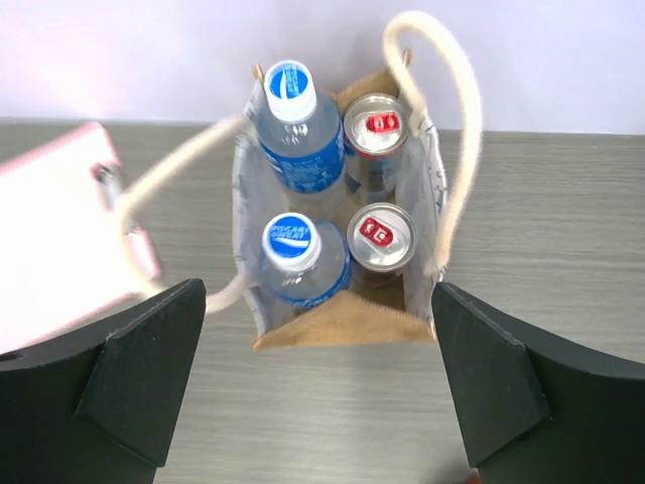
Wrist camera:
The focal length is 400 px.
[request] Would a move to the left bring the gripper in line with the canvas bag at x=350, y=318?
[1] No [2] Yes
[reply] [1] No
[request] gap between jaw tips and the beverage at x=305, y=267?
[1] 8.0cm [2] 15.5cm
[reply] [1] 8.0cm
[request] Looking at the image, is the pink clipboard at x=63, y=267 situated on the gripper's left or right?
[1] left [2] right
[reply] [1] left
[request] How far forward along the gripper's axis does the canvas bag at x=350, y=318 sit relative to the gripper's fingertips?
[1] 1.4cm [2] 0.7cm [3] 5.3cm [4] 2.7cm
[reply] [3] 5.3cm
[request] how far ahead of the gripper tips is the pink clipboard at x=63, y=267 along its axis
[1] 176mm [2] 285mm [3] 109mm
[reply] [1] 176mm
